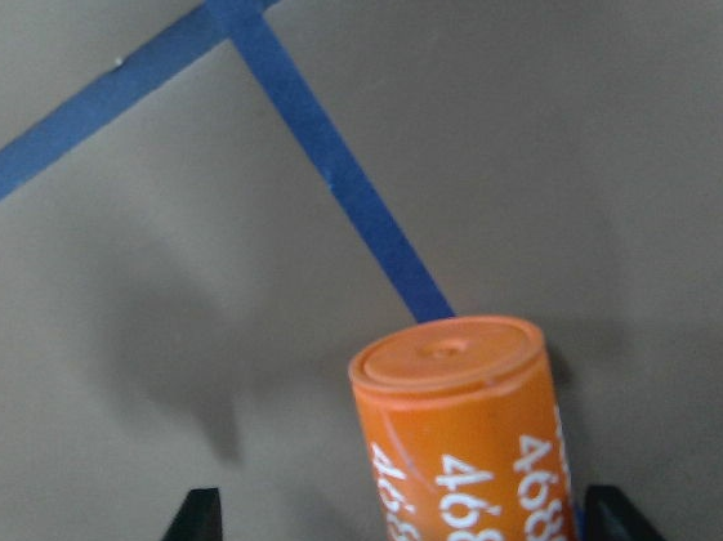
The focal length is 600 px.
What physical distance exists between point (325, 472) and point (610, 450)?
86 mm

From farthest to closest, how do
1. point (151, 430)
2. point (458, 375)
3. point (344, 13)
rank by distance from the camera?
point (151, 430) > point (344, 13) > point (458, 375)

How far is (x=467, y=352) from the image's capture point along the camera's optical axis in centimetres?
14.2

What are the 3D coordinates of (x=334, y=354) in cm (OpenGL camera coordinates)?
(-0.8, -2.5, -17.3)

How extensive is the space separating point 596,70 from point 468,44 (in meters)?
0.04

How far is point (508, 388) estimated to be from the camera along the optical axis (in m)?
0.13

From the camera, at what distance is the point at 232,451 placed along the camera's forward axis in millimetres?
178

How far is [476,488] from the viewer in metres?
0.13

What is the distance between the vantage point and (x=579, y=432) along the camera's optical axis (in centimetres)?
17.8

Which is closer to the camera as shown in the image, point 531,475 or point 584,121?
point 531,475

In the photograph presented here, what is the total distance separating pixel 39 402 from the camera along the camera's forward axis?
0.571 ft

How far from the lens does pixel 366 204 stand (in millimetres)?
165

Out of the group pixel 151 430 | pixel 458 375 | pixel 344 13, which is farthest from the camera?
pixel 151 430

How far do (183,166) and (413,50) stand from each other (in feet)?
0.23

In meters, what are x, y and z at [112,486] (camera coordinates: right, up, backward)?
(-0.075, -0.065, -0.179)

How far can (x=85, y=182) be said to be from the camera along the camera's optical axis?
16.3cm

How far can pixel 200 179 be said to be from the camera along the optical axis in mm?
163

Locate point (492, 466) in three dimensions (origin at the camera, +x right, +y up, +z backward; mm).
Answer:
(28, -43, -129)

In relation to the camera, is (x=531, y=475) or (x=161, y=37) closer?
(x=531, y=475)

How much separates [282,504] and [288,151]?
106mm

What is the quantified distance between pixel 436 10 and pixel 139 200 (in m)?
0.09
